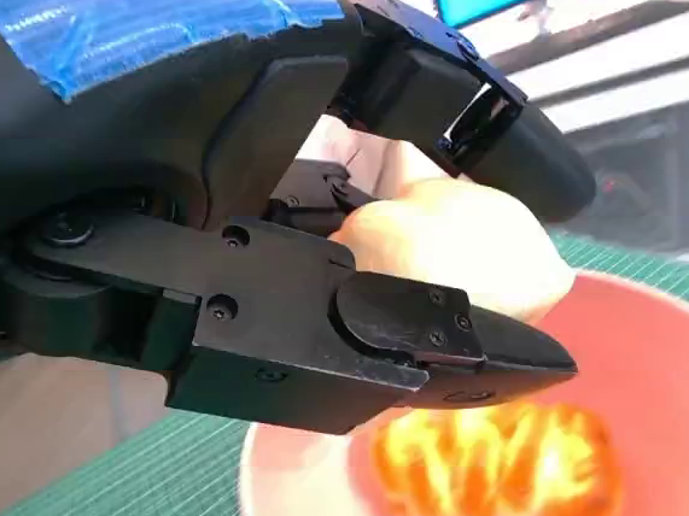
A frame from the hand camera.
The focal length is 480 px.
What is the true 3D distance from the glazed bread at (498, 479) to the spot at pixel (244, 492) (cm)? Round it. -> 10 centimeters
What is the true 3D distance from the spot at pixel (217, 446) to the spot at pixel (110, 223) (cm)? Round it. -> 33 centimeters
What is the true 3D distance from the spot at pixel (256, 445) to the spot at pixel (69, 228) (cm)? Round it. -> 16 centimeters
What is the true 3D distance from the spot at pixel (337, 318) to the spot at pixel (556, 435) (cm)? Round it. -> 17 centimeters
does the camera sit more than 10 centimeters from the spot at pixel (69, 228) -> No
